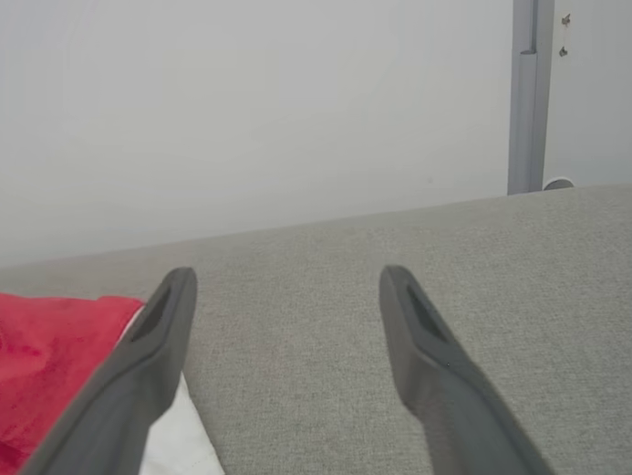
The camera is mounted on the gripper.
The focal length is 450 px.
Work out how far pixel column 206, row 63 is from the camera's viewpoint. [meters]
0.543 metres

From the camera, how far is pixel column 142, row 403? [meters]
0.077 metres

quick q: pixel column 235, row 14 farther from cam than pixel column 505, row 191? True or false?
False

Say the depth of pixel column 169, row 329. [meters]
0.085 metres

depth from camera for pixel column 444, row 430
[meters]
0.076 metres

